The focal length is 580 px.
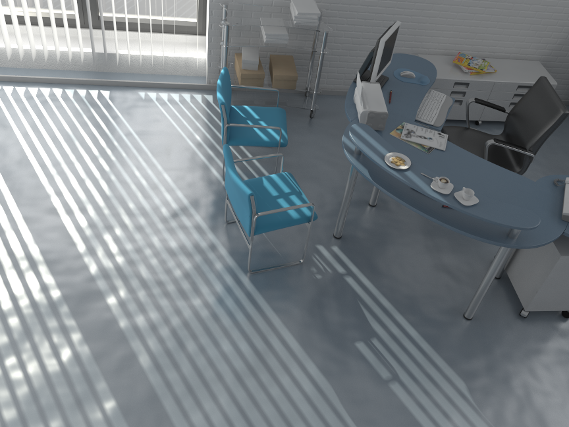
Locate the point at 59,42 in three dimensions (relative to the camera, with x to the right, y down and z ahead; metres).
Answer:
(-2.03, -1.54, 5.36)

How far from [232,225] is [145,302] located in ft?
2.88

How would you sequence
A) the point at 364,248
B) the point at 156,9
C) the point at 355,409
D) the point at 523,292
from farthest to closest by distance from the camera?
1. the point at 156,9
2. the point at 364,248
3. the point at 523,292
4. the point at 355,409

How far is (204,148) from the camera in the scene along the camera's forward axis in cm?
479

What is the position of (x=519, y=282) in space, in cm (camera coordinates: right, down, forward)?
(158, 46, 388)

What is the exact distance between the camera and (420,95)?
4.31 m

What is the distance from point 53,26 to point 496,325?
422 centimetres

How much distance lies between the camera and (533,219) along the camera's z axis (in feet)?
10.5

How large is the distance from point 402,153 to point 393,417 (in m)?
1.53

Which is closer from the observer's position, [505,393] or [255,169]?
[505,393]

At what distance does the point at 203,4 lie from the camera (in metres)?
5.45

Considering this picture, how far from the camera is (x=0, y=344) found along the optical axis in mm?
3268

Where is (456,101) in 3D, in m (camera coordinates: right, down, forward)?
(1.57, -1.02, 5.33)

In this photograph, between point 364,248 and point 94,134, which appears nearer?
point 364,248

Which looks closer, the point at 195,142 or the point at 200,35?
the point at 195,142

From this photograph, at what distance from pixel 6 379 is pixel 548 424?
3.01m

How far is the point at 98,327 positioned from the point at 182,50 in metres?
3.04

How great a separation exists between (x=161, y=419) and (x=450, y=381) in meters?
1.68

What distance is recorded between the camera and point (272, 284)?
381 centimetres

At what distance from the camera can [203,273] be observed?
382 centimetres

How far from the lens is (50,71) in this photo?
535cm

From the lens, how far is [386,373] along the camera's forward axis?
3.41m

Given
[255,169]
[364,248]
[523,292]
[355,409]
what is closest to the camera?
[355,409]
